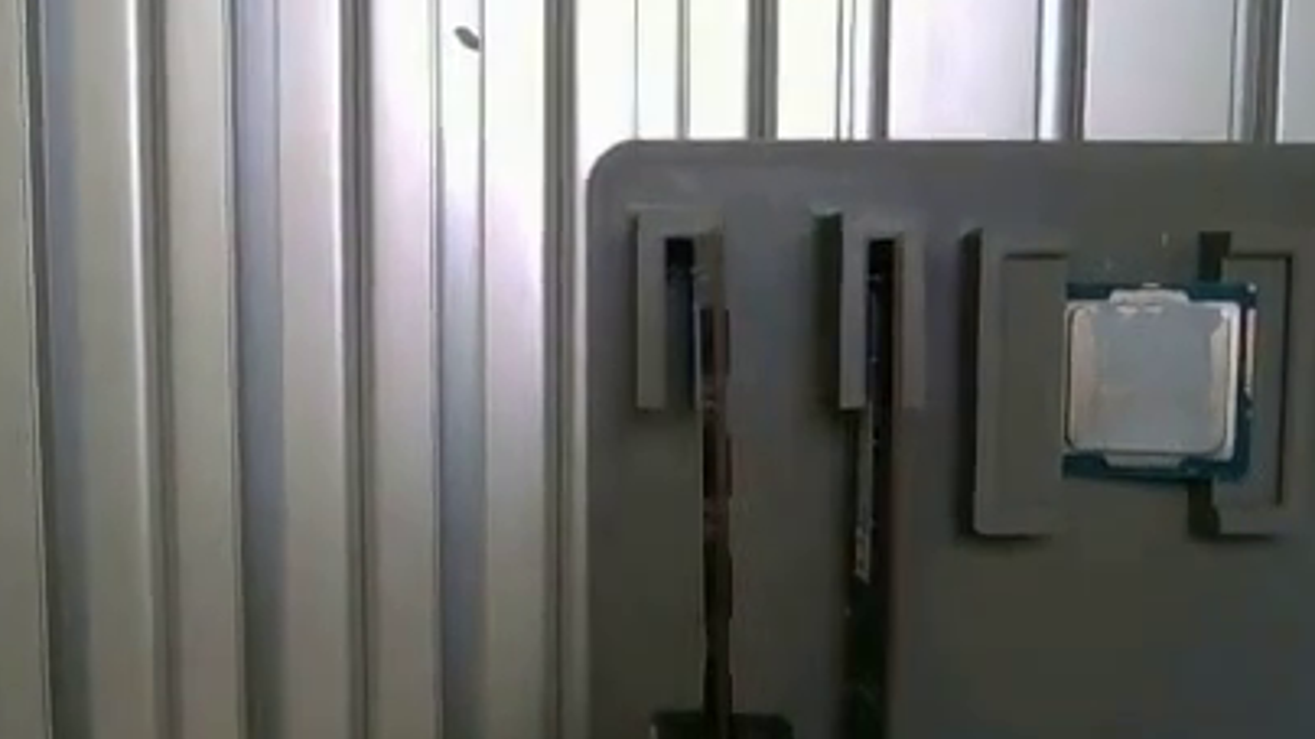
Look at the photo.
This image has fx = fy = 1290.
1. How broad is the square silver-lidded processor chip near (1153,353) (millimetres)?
Roughly 33 millimetres.
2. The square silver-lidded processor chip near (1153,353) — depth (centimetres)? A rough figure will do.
Approximately 24 centimetres.
